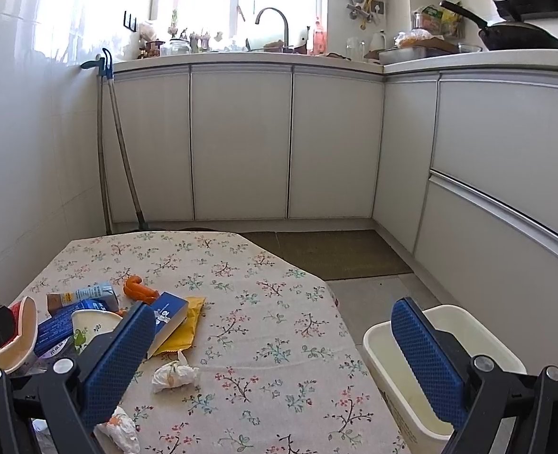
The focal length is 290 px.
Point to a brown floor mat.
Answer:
(327,252)

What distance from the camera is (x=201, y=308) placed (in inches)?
17.28

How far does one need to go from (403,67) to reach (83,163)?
4.075 ft

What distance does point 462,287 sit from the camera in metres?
0.709

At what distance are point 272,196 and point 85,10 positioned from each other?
1.123 meters

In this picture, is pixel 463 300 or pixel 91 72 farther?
pixel 91 72

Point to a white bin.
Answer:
[402, 370]

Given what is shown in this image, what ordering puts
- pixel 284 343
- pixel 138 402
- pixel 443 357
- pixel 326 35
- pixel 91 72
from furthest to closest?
pixel 326 35, pixel 91 72, pixel 284 343, pixel 138 402, pixel 443 357

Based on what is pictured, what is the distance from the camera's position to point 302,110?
1.107 m

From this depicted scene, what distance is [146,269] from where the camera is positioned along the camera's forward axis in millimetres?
532

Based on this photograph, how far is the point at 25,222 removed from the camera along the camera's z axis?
575mm

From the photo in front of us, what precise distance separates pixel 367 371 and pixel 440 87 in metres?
0.837

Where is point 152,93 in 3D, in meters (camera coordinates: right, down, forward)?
(-0.501, -0.527, 0.994)

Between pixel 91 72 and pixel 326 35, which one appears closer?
pixel 91 72

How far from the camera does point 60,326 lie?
0.308 meters

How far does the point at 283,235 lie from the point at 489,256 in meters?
0.884

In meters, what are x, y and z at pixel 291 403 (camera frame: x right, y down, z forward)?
(0.016, 0.206, 0.298)

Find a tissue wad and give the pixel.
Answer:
(175, 376)

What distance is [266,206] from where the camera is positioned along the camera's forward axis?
4.112 feet

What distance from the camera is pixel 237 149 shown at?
3.728 ft
